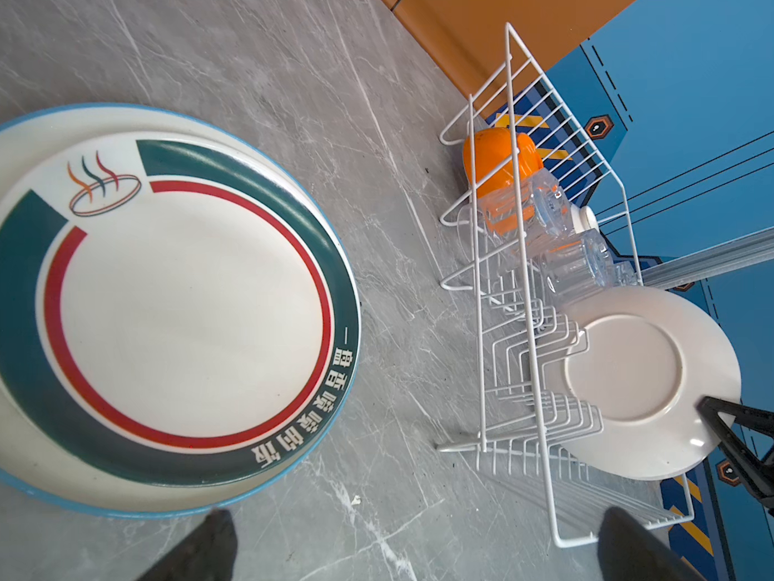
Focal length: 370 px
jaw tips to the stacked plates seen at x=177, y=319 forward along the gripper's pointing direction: 12.4 cm
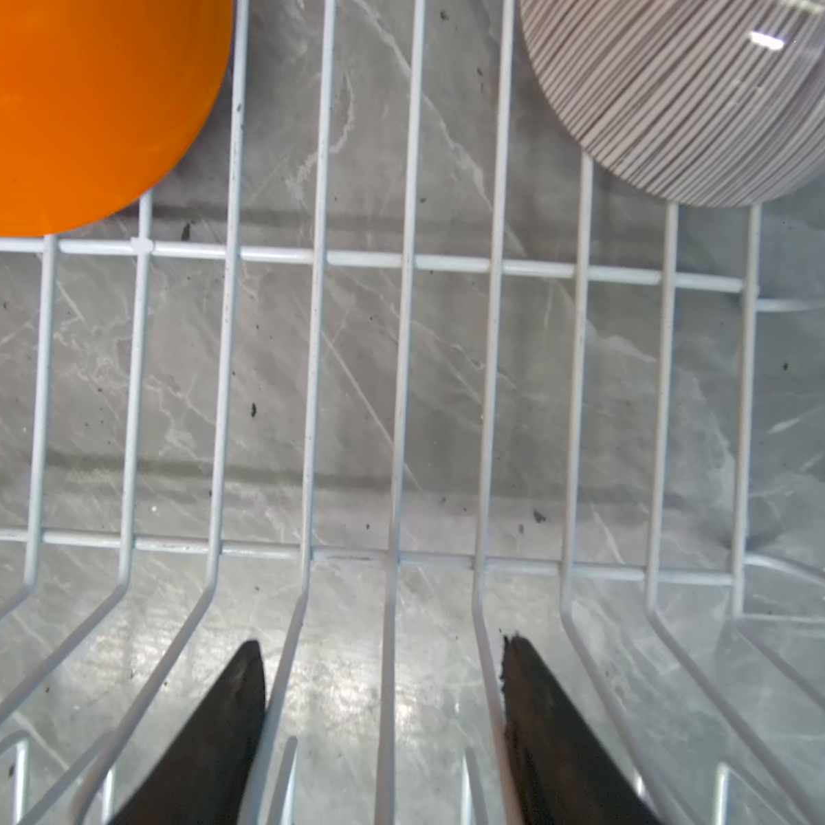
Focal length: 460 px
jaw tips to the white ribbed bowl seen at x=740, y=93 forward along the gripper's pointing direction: 6.1 cm
